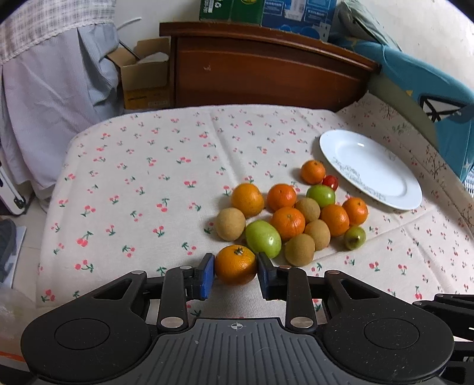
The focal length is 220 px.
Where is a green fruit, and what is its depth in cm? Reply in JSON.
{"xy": [262, 237], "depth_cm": 17.7}
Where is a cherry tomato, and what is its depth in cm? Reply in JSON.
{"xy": [329, 181], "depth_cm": 25.2}
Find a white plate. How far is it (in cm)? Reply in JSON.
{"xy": [363, 160], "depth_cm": 32.7}
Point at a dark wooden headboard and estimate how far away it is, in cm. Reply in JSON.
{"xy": [219, 63], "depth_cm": 36.2}
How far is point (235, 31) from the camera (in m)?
0.306
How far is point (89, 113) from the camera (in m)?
0.412
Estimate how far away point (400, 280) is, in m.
0.178
